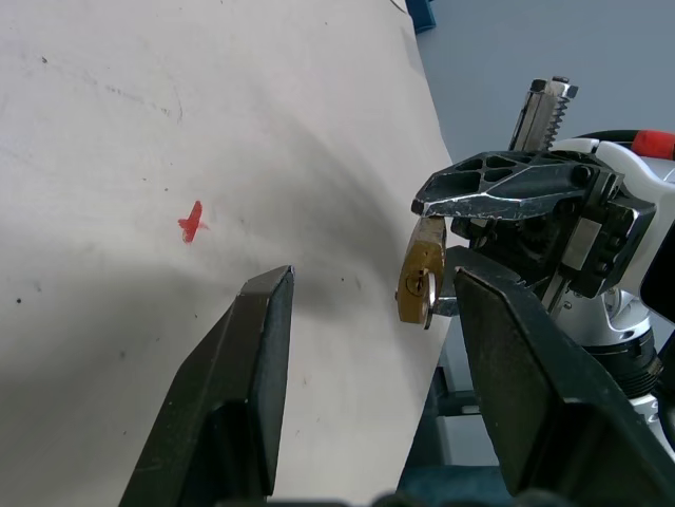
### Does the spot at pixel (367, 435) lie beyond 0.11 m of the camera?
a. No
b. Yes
b

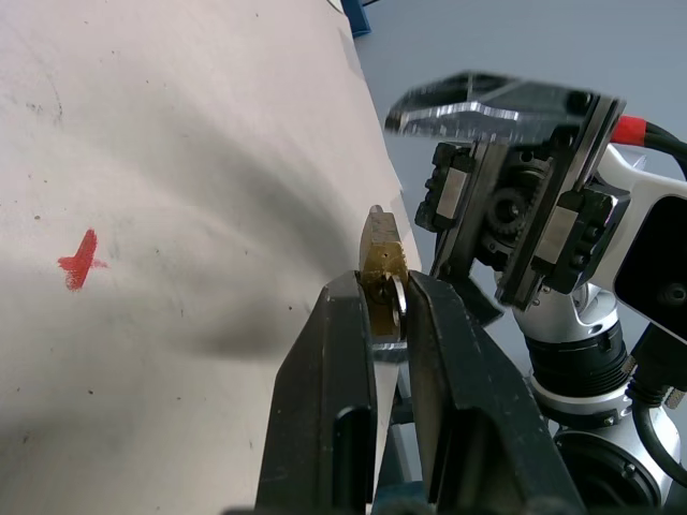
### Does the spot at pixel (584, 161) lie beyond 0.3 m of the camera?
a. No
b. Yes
a

